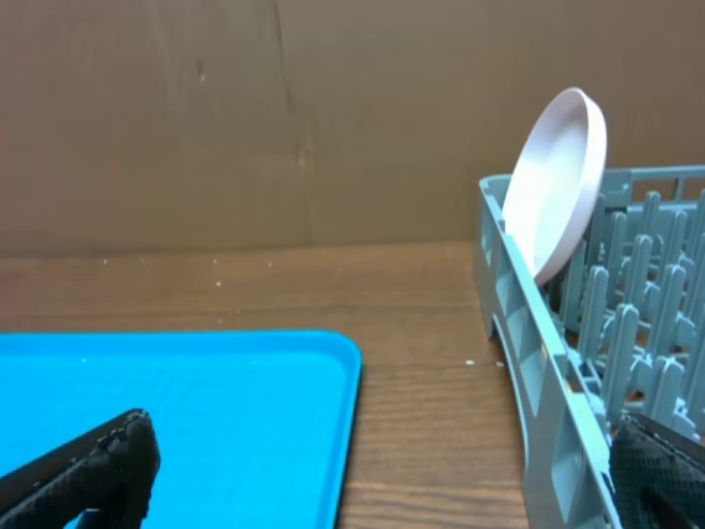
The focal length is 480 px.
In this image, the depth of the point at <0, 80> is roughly 598 millimetres.
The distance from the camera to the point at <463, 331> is 438 millimetres.
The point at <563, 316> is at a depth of 397 millimetres.
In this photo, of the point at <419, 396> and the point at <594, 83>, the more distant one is the point at <594, 83>.
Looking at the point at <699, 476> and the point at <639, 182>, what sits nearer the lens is the point at <699, 476>.
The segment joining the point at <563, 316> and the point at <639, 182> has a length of 232 millimetres.
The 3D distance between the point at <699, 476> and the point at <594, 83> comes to 561 millimetres.
